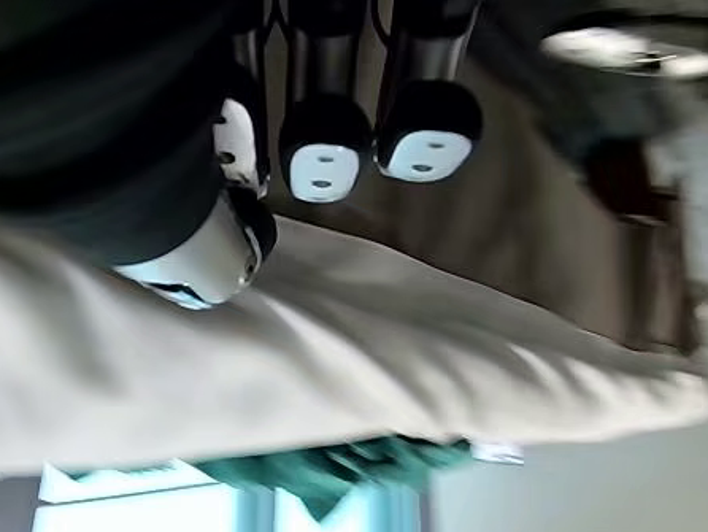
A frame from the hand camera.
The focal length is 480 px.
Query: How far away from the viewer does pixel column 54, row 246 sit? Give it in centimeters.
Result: 13.5 centimetres
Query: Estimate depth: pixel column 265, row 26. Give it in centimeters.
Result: 8.2 centimetres
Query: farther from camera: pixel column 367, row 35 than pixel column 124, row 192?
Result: yes
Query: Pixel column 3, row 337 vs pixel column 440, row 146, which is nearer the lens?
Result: pixel column 440, row 146
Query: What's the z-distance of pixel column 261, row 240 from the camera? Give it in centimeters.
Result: 11.4 centimetres
